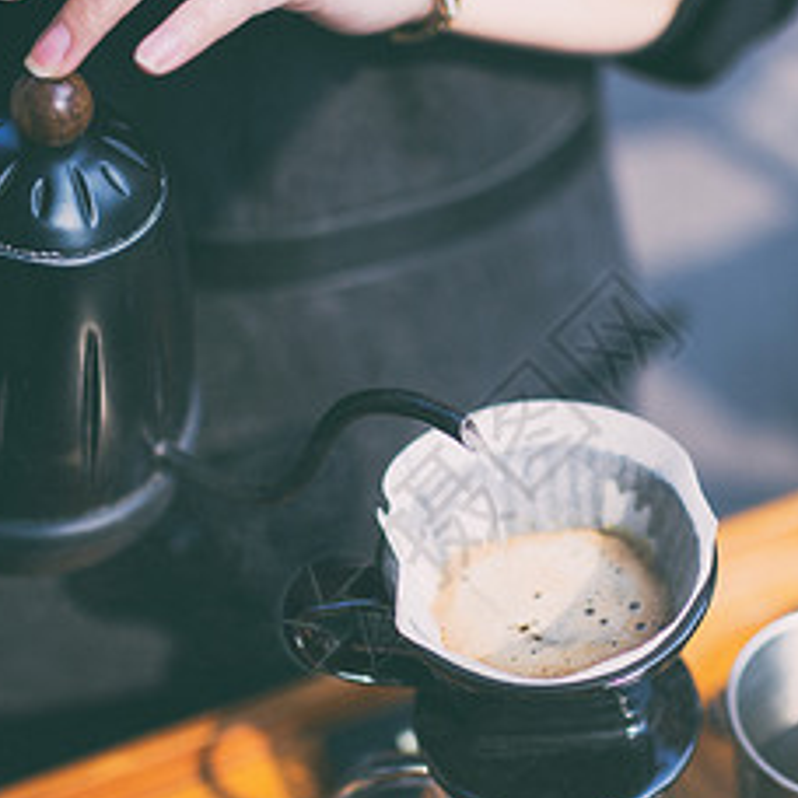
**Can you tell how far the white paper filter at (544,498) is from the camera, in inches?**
25.4 inches

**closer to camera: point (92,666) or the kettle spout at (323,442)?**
the kettle spout at (323,442)

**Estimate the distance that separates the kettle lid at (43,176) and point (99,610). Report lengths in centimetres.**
33.6 centimetres

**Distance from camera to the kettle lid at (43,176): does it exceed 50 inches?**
no

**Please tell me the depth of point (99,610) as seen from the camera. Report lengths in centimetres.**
86.5 centimetres

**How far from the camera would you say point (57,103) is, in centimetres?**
57.0 centimetres

